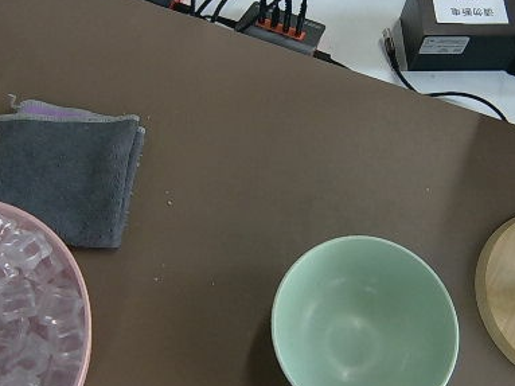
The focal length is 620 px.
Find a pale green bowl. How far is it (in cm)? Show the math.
Pixel: (366, 332)
Edge pixels: (272, 330), (457, 330)
Size in the image = 457 - 272 = 185 px
Real size ≈ 13.3 cm
Distance = focal length × real size / size in the image = 620 × 13.3 / 185 = 44.6 cm
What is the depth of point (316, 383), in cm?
45.1
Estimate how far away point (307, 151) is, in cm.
56.4
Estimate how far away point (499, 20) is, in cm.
68.1
